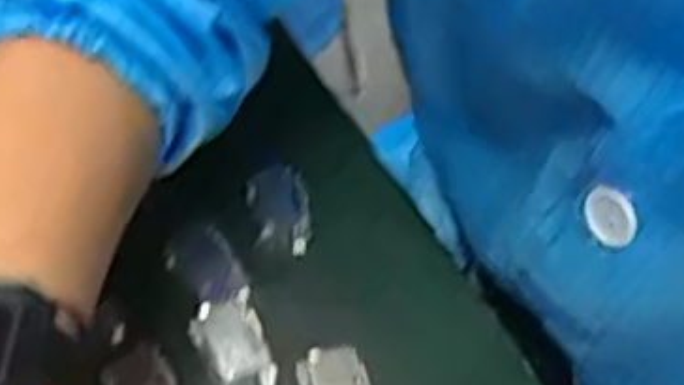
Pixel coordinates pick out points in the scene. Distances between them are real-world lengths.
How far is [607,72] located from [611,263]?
0.067 m

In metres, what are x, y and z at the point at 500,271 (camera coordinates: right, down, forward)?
(0.060, 0.030, 0.411)

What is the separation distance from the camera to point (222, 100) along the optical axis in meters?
0.354

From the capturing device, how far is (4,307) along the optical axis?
265 millimetres

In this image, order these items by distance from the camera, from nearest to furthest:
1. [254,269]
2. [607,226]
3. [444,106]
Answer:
[607,226] → [254,269] → [444,106]

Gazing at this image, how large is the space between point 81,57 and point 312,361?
130 millimetres

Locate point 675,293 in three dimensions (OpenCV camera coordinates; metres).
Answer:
(0.104, 0.032, 0.343)

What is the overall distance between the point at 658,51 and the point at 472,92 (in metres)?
0.111

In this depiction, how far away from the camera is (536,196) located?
0.385 meters

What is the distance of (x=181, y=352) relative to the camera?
0.371 m

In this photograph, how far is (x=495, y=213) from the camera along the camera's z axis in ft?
1.346

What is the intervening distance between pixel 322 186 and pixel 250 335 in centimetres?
6.7

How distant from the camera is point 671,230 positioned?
0.335 m

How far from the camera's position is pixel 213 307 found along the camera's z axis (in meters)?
0.381

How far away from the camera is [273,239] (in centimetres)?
39.8

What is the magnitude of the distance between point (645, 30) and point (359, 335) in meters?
0.139

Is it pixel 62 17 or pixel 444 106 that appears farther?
pixel 444 106

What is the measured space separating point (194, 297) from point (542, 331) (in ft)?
0.423

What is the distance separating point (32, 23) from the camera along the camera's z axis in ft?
1.037

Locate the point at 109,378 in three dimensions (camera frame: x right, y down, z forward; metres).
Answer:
(-0.079, 0.063, 0.360)

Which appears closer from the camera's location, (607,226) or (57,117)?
(57,117)

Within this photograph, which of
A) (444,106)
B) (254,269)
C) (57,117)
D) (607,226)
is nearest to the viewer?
(57,117)

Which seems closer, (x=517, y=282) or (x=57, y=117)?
(x=57, y=117)
